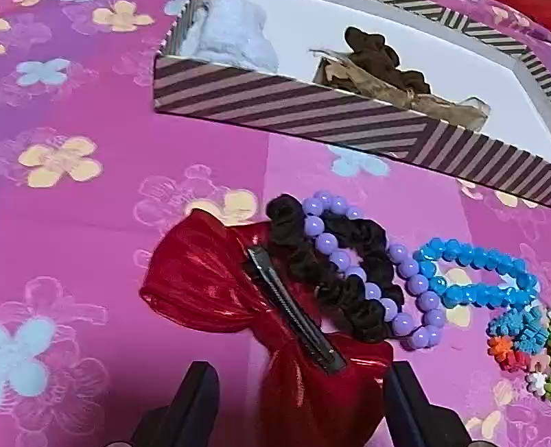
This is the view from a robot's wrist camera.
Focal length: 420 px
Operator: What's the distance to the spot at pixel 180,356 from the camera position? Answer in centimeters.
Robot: 14.4 cm, roughly.
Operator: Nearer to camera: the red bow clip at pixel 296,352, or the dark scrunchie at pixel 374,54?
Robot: Going with the red bow clip.
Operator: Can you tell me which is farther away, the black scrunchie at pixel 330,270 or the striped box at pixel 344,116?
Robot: The more distant is the striped box.
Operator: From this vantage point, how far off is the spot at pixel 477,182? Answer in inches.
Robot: I'd estimate 9.7 in.
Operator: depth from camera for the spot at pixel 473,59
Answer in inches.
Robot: Approximately 14.8 in.
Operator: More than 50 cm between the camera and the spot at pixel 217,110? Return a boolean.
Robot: false
